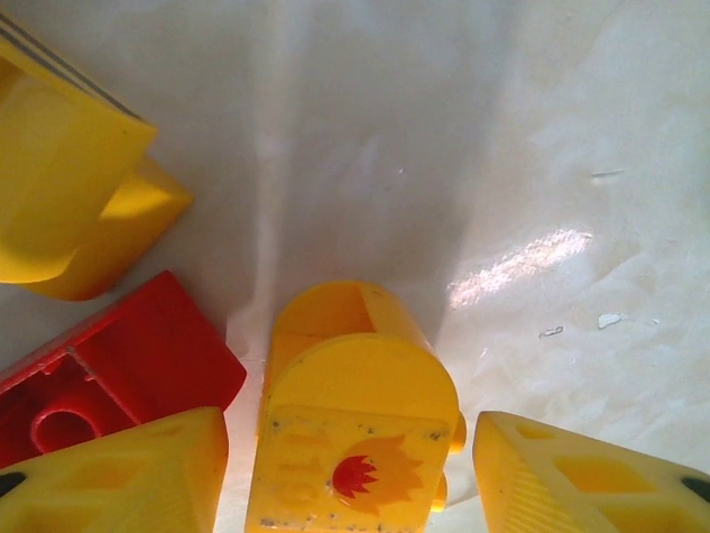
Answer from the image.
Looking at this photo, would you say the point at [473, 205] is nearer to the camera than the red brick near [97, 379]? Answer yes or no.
No

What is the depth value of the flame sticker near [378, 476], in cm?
Somewhere near 8.5 centimetres.

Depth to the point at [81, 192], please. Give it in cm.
It's roughly 6.5 centimetres from the lens.

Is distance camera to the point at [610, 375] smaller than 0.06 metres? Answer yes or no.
No

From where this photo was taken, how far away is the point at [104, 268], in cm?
Estimated at 9.1 centimetres.

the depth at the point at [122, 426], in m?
Around 0.090 metres.

